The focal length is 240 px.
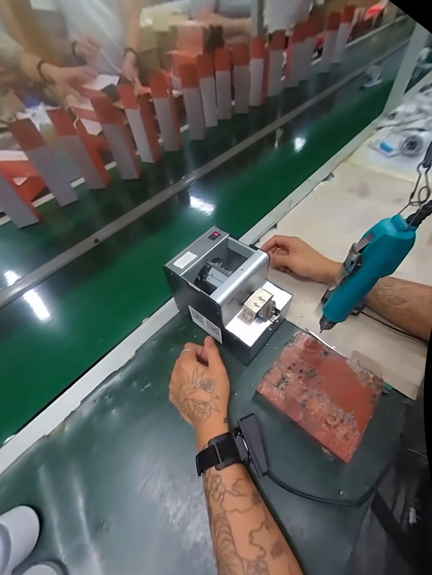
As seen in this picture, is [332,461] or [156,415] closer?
[332,461]

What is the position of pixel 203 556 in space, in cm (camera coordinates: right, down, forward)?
(-1.4, 32.1, 28.8)

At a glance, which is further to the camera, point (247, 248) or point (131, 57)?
point (131, 57)

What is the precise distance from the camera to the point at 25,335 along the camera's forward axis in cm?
75.3

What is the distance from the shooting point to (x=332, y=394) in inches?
13.84

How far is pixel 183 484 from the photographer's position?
333 mm

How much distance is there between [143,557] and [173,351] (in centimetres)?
26.0

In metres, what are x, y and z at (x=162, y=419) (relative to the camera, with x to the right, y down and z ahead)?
(-0.088, 0.215, 0.393)

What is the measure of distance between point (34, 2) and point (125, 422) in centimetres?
167.0

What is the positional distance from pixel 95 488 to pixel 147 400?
12.5cm

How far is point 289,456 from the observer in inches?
13.54

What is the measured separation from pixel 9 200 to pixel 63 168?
0.616 feet

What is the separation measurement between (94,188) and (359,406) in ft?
3.095

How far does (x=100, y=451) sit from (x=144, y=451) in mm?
66

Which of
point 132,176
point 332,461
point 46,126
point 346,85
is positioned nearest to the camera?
point 332,461

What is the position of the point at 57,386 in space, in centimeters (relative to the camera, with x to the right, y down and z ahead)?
(-52.8, 32.9, 80.3)

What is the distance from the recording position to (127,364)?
43.1 centimetres

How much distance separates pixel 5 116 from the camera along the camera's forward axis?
3.143ft

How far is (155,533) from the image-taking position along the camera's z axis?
0.305 meters

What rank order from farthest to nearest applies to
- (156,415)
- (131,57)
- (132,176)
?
1. (131,57)
2. (132,176)
3. (156,415)

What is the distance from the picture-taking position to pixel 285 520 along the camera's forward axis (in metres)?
0.301

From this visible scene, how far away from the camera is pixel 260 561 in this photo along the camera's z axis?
0.796ft
